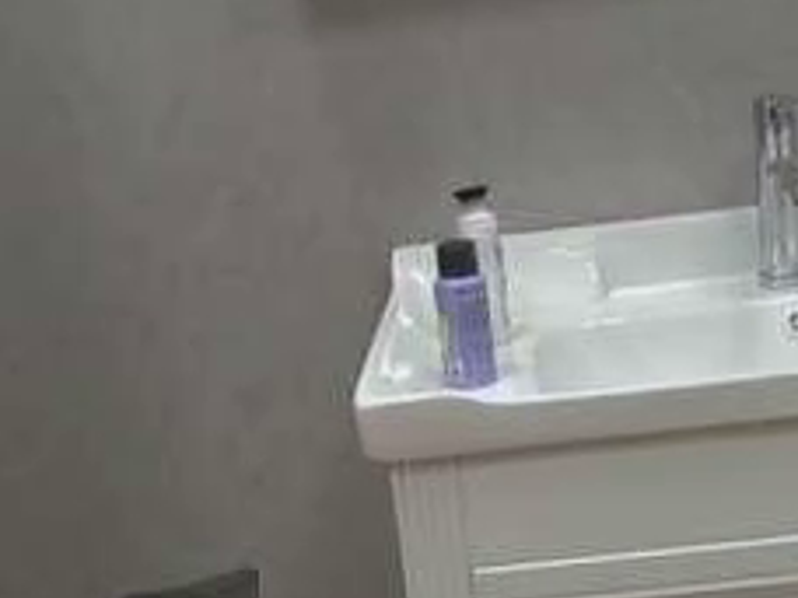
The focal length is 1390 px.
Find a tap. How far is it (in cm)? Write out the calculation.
Pixel: (789, 183)
Edges: (787, 99), (787, 288)
Size in pixels = 288 − 99 = 189 px
True size ≈ 18.8 cm
Distance = focal length × true size / size in pixels = 1390 × 18.8 / 189 = 138.3 cm
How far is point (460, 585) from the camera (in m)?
1.042
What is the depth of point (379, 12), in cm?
138.7
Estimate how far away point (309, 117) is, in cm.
141.0
